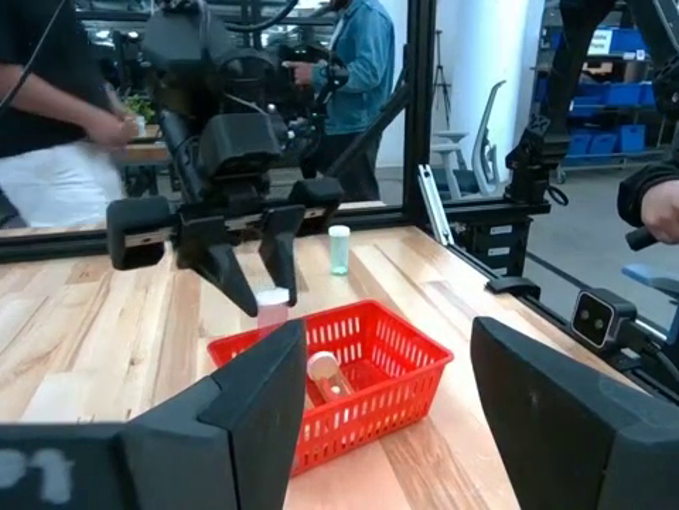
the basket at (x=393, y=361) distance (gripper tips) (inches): 11.4
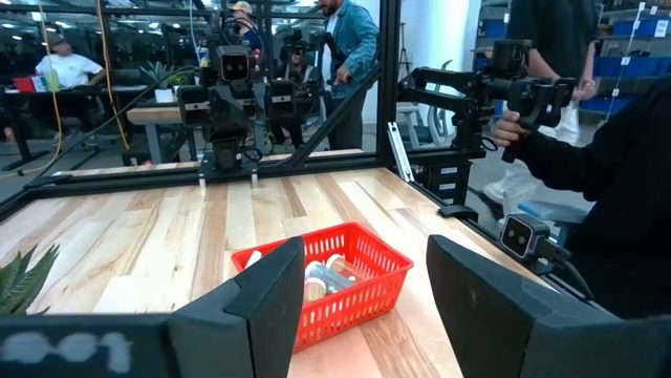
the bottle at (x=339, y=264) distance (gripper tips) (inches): 11.6
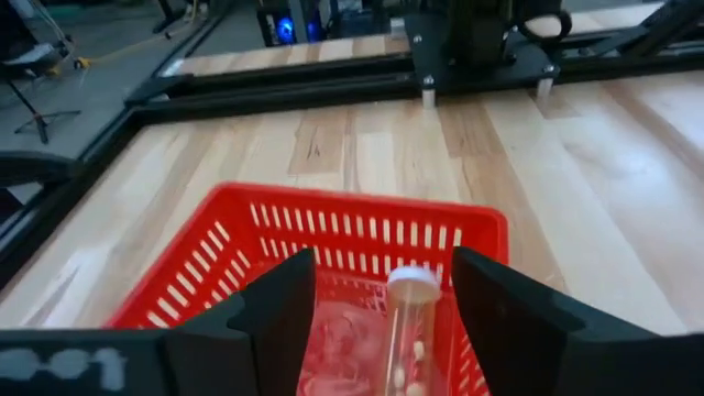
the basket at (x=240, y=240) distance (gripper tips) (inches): 4.8
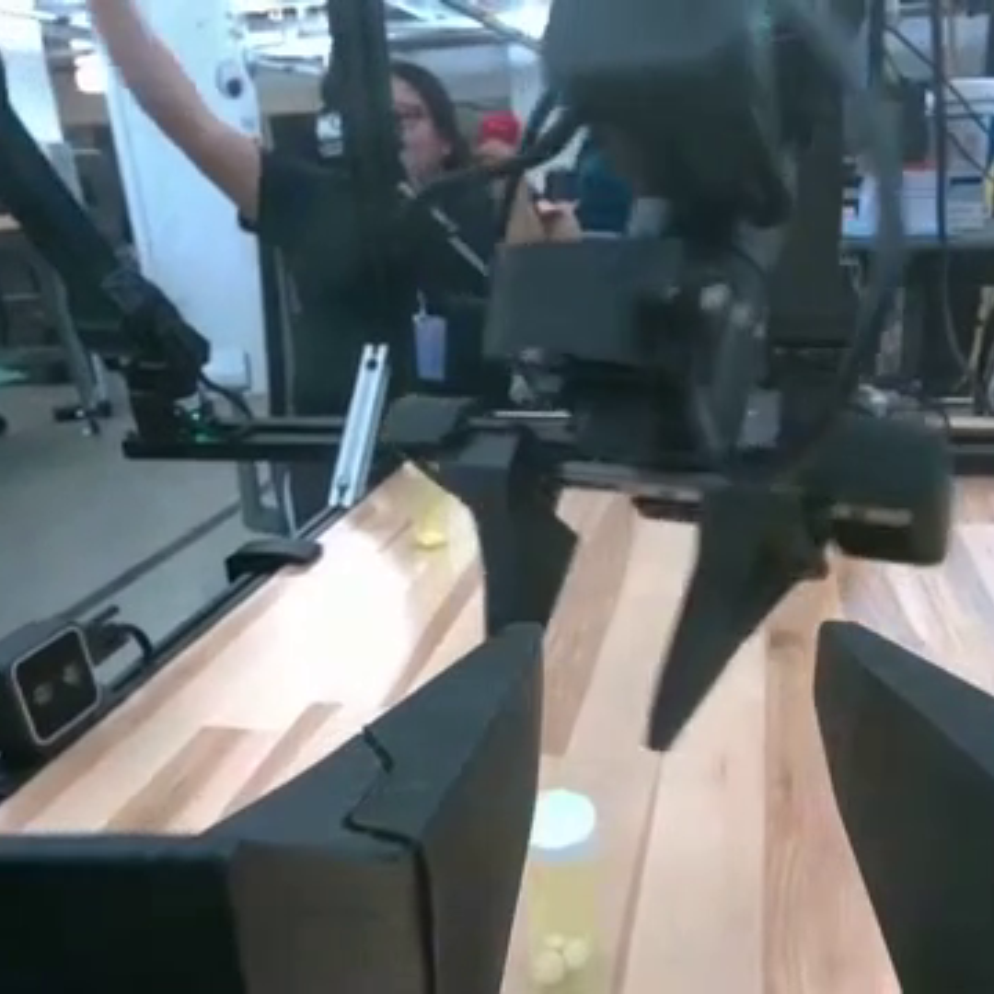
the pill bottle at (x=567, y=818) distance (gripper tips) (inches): 7.7
